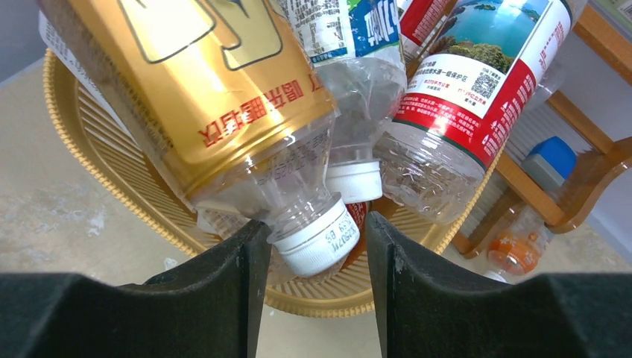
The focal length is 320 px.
Would the lens need a shorter focus distance for the red-labelled bottle at pixel (477, 83) than for the orange-capped bottle at pixel (515, 254)?

Yes

Measuring how far the red-labelled bottle at pixel (477, 83) is from the gold-labelled bottle at pixel (217, 98), with the tape's end hooked on the red-labelled bottle at pixel (477, 83), which way does the tape run across the photo: left or right?

Left

Would a line sliding down from the top of the photo reach the orange-capped bottle at pixel (515, 254) before the red-labelled bottle at pixel (477, 83)?

No

Treating the picture as a map oriented with south at the top, which is further south: the gold-labelled bottle at pixel (217, 98) or the orange-capped bottle at pixel (515, 254)?

The gold-labelled bottle

Is the claim 'the gold-labelled bottle at pixel (217, 98) is nearer the camera than the red-labelled bottle at pixel (477, 83)' true?

Yes

With equal real widths, which would appear narrower in the image: the gold-labelled bottle at pixel (217, 98) or the orange-capped bottle at pixel (515, 254)?

The orange-capped bottle

